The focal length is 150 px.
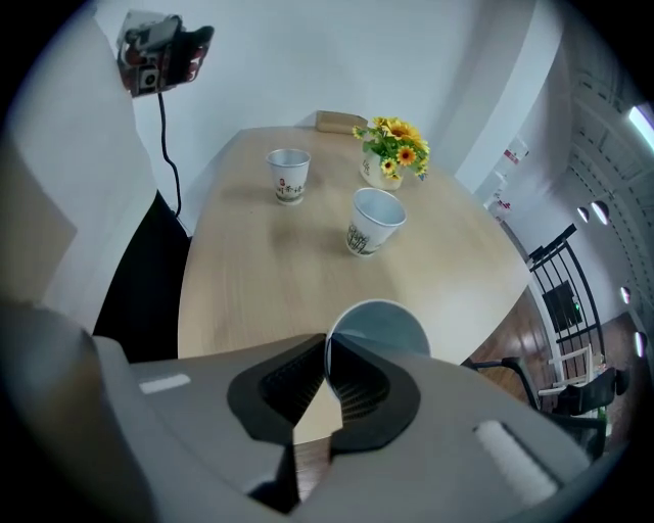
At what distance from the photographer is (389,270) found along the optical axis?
0.25 metres

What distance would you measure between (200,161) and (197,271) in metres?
0.81

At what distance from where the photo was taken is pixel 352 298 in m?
0.21

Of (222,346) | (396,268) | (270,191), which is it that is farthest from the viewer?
(270,191)

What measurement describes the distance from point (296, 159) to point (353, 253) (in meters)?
0.20

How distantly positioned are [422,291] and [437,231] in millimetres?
187

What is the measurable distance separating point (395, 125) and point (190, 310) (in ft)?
1.66

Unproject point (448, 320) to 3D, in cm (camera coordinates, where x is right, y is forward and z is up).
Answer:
(20.3, 21.4, -10.3)

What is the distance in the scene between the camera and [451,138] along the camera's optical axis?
711 millimetres

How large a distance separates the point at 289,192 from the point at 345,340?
0.26m

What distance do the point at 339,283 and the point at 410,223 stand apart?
22.9 centimetres

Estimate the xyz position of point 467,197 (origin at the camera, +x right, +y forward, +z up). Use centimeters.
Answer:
(59.6, 50.3, 26.7)

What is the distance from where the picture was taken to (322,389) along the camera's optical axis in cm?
15.0

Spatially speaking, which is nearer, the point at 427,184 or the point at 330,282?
the point at 330,282

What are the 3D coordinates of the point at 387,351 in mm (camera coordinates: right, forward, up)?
(34, 79, -54)

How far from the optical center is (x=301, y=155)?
0.25 metres

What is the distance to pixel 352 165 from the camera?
1.384ft

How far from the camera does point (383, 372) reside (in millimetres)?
60

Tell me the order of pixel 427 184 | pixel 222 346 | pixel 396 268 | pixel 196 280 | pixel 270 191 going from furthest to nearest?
pixel 427 184 → pixel 270 191 → pixel 396 268 → pixel 196 280 → pixel 222 346

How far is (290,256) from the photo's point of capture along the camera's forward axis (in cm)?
23.2

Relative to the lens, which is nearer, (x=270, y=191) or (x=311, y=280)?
(x=311, y=280)

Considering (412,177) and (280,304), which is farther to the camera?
(412,177)

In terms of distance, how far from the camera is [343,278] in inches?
8.96
